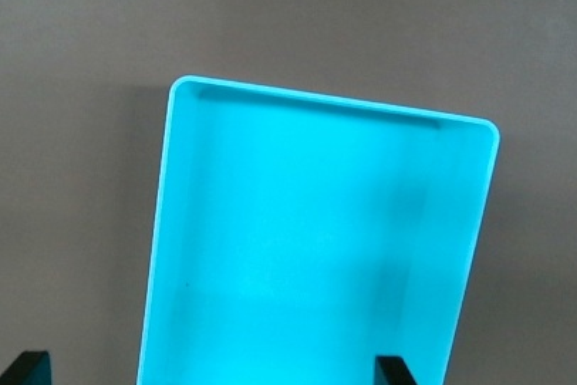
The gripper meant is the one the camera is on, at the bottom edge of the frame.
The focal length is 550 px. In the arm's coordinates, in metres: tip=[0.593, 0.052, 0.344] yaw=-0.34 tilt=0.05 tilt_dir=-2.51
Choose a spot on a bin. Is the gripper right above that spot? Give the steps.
Bin: pixel (307, 252)
Where the gripper would land: (248, 175)
Offset right in the picture ≈ 0.053 m
Offset up in the picture ≈ -0.071 m
Picture right, in the arm's axes = (cos(yaw), sin(yaw)) = (cos(-0.34), sin(-0.34)) = (0.943, -0.333)
Picture up, in the arm's axes = (-sin(yaw), cos(yaw)) = (0.333, 0.943)
Move = offset right × picture right + offset up × picture up = 0.053 × (0.943, -0.333) + (-0.071) × (0.333, 0.943) = (0.026, -0.085) m
New position = tip + move = (0.593, 0.052) + (0.026, -0.085) = (0.619, -0.033) m
Length of the move = √(0.026² + (-0.085)²) = 0.089 m
Lined up (within 0.02 m)? 0.089 ≥ 0.02, so no
